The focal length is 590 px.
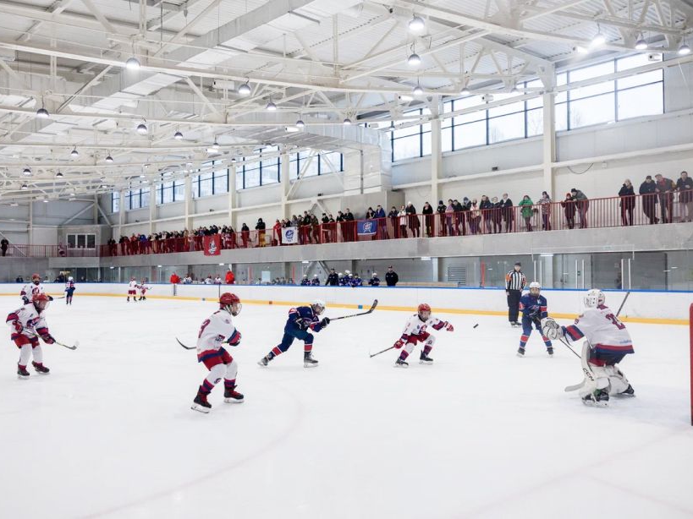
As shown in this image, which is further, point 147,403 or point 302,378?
point 302,378

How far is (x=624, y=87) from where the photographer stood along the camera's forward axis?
19685 mm

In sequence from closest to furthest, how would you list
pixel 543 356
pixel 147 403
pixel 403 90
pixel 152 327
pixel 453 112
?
pixel 147 403 < pixel 543 356 < pixel 152 327 < pixel 403 90 < pixel 453 112

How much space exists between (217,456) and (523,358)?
5532mm

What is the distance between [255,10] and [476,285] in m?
13.5

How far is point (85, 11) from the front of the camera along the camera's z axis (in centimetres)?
1397

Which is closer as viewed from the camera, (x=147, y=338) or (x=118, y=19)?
(x=147, y=338)

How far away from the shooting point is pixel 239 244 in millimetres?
29207

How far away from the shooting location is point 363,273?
25.6 meters

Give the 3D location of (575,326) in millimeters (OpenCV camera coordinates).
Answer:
(2114, 620, 5451)

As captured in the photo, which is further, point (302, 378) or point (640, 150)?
point (640, 150)

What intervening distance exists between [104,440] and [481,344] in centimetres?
695

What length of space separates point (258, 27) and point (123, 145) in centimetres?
1368

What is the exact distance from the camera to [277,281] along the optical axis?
27.1 m

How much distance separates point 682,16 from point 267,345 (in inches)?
606

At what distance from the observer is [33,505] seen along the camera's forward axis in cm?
320

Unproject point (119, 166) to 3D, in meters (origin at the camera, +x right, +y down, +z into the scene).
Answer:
(-11.41, -4.66, 30.05)

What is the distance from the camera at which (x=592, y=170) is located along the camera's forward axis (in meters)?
20.2

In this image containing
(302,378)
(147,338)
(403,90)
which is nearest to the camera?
(302,378)

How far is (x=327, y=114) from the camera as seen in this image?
25.6 m

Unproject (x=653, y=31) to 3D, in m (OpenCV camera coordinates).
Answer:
(7.77, -5.77, 14.94)

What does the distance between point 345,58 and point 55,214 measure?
34.2 m

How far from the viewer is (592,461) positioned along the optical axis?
387 centimetres
